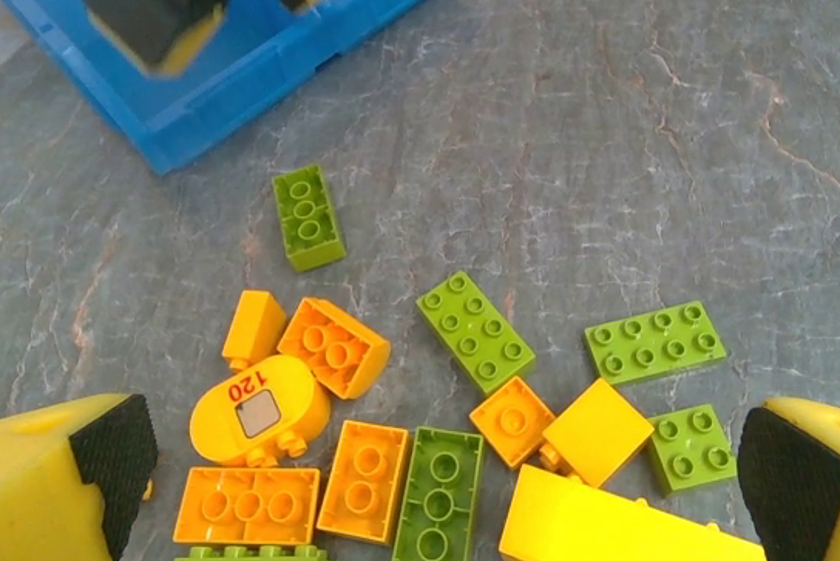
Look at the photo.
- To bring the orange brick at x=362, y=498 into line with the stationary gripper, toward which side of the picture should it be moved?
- Right.
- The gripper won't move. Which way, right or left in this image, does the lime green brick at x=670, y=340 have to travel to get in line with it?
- Left.
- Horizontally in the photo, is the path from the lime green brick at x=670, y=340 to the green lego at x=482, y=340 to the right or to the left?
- Left.
